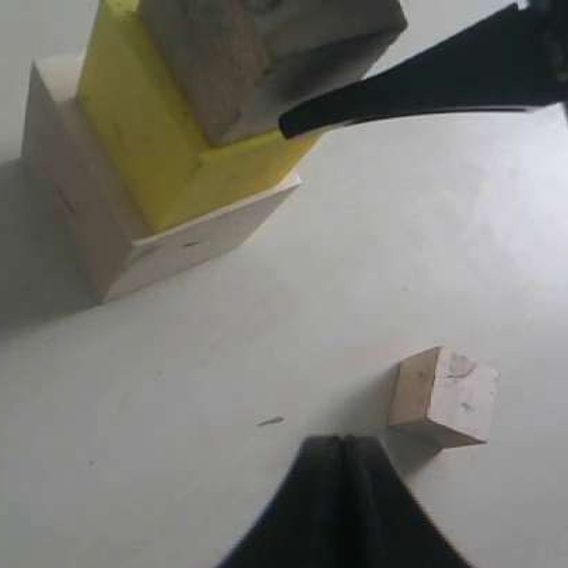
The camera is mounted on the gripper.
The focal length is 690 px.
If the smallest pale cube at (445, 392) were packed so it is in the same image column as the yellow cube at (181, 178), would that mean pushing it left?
yes

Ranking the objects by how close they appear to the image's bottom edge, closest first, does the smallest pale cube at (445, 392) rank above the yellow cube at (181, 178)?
yes

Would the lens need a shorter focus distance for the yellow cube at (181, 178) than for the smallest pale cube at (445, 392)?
yes

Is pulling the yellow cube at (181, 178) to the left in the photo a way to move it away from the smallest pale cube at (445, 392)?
yes

